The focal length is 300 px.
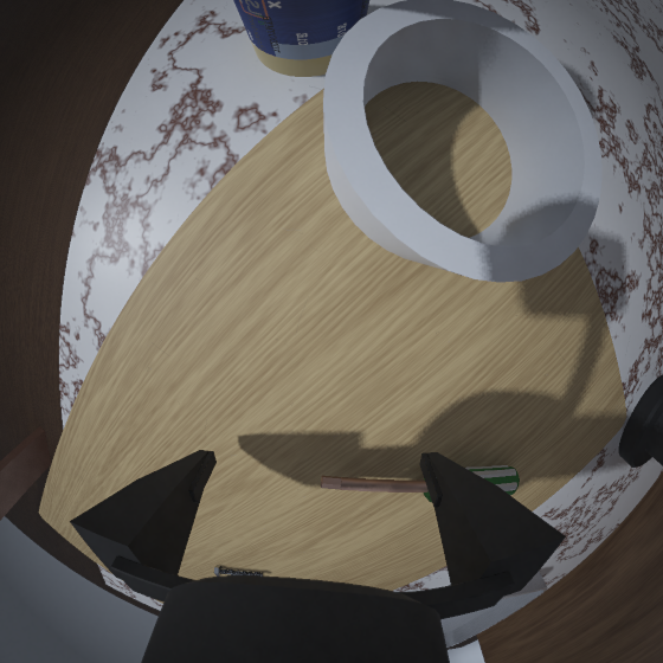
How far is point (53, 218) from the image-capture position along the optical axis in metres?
0.818

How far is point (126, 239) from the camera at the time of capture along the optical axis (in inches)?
4.50

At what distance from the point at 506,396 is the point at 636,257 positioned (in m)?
0.134

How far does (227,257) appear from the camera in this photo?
119 mm

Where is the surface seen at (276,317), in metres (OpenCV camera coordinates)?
(-0.024, -0.006, 0.127)

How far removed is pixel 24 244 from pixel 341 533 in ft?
5.565

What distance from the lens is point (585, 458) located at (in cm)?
16.4

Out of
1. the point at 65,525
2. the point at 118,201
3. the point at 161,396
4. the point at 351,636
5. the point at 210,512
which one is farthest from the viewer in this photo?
the point at 65,525

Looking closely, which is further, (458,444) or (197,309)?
(458,444)

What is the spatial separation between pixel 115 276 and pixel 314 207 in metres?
0.102

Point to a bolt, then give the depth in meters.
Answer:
(221, 570), 0.186 meters

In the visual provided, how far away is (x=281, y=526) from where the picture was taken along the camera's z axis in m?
0.169

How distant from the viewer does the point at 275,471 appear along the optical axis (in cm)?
15.3

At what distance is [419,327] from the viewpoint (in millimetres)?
129

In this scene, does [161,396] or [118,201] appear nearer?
[118,201]

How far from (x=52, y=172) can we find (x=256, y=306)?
1489 mm

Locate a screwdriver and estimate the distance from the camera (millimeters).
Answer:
(489,472), 143 millimeters

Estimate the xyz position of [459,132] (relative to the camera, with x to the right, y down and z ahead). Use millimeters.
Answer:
(56, -87, 102)

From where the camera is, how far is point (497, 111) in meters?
0.093
